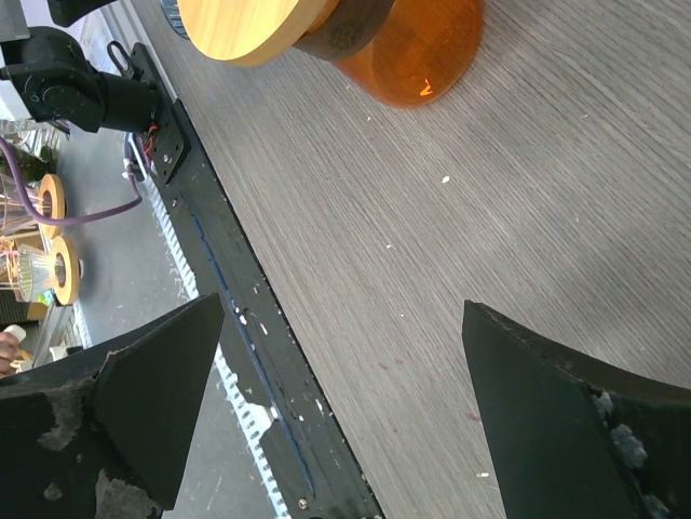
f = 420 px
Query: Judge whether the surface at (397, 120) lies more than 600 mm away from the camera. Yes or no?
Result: no
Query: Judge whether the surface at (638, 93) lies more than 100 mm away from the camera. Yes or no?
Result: yes
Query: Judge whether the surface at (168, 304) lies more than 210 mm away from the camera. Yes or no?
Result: yes
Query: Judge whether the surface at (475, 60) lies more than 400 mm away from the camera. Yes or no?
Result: no
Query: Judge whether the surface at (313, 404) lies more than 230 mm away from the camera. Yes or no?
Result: yes
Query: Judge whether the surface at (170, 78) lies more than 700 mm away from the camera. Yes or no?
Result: no
